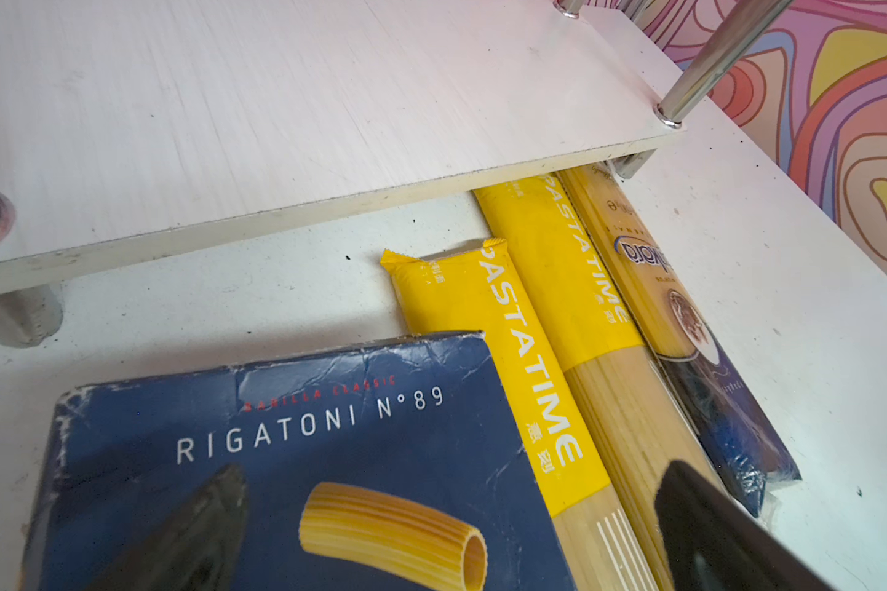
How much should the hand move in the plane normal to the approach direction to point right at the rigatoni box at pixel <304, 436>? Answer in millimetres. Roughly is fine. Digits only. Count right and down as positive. (-46, 22)
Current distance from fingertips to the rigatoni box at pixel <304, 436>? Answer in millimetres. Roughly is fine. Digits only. 62
